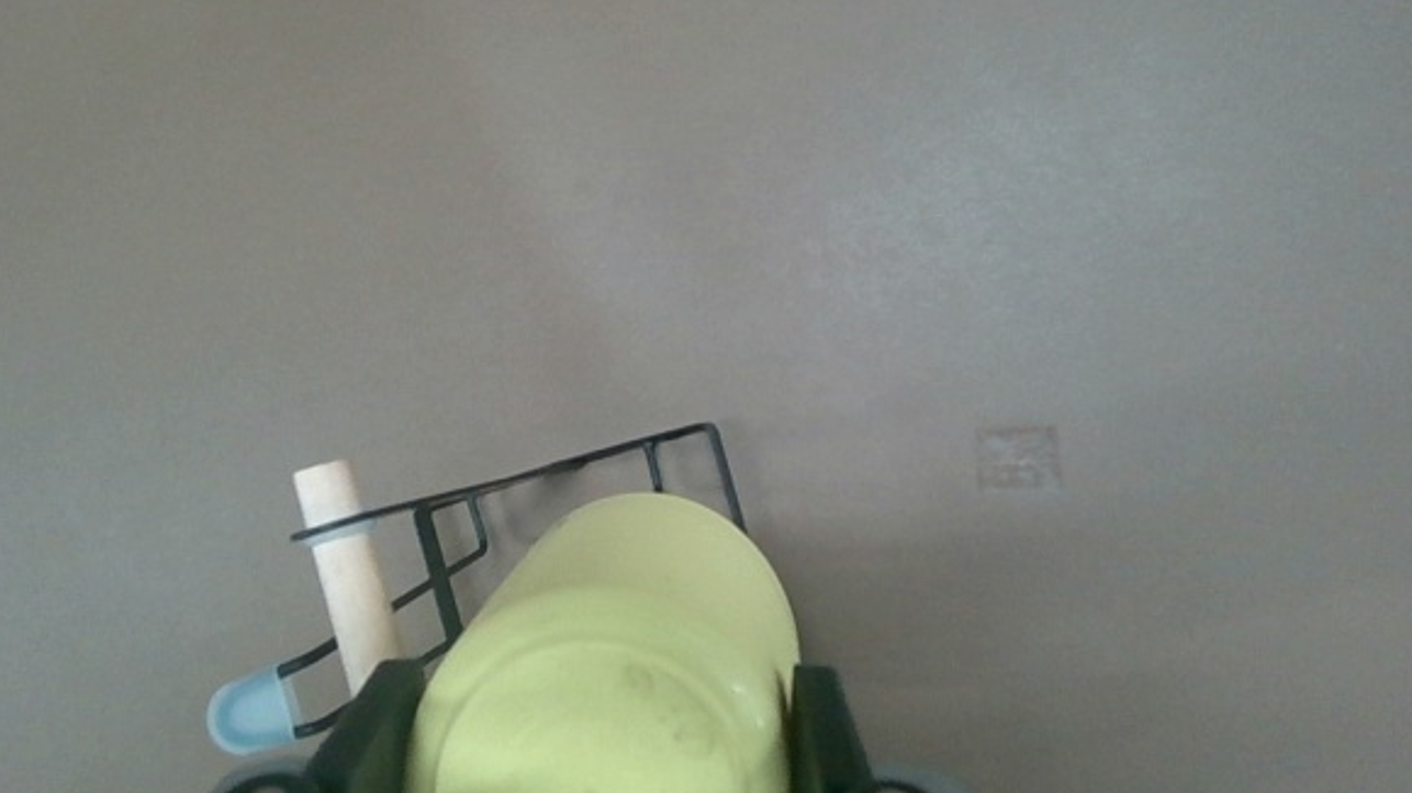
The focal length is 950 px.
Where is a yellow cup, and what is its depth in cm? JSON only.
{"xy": [602, 769], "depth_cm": 12.8}
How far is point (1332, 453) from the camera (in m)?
0.327
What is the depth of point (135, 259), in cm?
43.6
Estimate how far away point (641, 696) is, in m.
0.128
